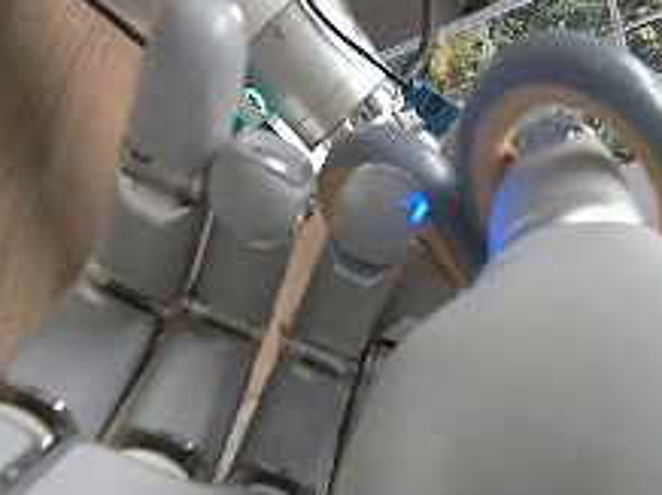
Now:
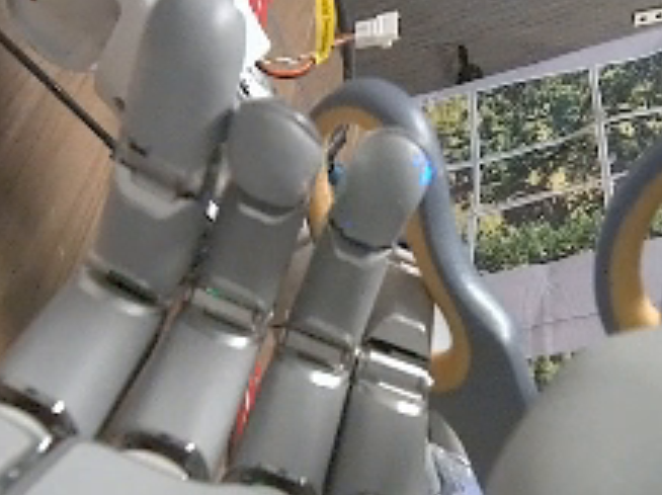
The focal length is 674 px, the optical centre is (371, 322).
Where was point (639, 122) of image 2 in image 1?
[660, 25]
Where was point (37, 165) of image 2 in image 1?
[83, 131]
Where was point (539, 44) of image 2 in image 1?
out of view
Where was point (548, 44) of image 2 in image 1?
out of view
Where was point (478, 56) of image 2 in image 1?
out of view
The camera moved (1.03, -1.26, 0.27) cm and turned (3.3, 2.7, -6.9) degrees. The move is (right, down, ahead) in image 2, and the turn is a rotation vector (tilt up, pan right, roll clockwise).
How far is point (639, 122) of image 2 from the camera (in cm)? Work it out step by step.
In image 1: (660, 25)
Lens distortion: small, but non-square pixels can throw off triangulation
Depth by eye ≈ 99.8 cm
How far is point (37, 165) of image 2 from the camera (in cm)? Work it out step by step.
In image 1: (83, 131)
Lens distortion: small, but non-square pixels can throw off triangulation
Depth by eye ≈ 34.3 cm
